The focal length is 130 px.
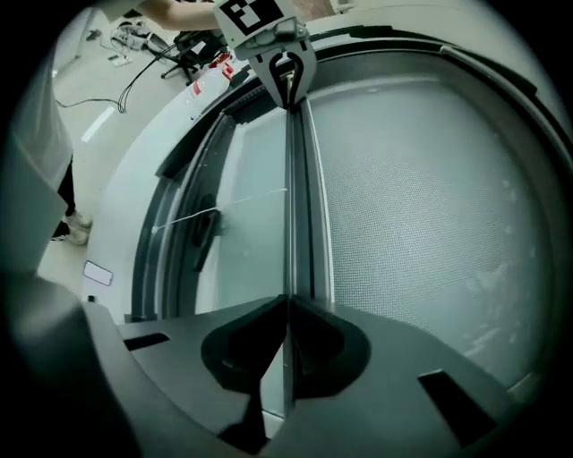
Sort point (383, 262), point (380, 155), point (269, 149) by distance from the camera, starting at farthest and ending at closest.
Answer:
point (269, 149)
point (380, 155)
point (383, 262)

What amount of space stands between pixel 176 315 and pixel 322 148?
416mm

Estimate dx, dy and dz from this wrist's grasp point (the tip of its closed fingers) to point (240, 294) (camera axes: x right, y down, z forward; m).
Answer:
(-0.071, 0.054, 0.095)

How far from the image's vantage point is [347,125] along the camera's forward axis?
0.214 meters

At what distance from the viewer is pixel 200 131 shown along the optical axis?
444 mm

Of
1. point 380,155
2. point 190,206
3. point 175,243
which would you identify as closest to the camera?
point 380,155

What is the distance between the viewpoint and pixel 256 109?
1.169 feet

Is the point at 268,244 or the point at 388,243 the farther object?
the point at 268,244

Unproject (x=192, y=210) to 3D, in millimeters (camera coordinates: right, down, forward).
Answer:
(-204, -39, 250)

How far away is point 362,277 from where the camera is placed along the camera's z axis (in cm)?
14.1

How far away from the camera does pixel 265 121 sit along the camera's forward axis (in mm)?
358

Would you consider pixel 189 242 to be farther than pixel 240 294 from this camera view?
Yes

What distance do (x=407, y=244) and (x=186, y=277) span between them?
35.3 centimetres

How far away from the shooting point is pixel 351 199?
0.169 metres

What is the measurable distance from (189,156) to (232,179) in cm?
50.4

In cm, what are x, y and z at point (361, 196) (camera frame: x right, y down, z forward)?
(9.6, -4.3, 16.4)

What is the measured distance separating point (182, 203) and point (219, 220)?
3.46 inches

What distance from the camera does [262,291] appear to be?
0.185m

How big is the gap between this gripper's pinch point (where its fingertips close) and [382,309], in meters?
0.126

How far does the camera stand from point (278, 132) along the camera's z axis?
0.302 m

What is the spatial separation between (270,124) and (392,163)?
0.342 m

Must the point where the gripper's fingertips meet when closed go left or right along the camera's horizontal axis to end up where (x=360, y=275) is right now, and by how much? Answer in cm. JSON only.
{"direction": "right", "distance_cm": 9.1}

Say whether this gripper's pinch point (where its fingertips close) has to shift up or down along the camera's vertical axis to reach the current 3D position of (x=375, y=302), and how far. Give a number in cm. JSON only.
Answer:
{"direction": "down", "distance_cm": 3.4}

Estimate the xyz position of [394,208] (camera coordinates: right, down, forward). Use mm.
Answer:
(131, -25, 142)

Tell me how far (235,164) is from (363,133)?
31.4 centimetres

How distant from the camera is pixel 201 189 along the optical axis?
10.66 inches

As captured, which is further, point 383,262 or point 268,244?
point 268,244
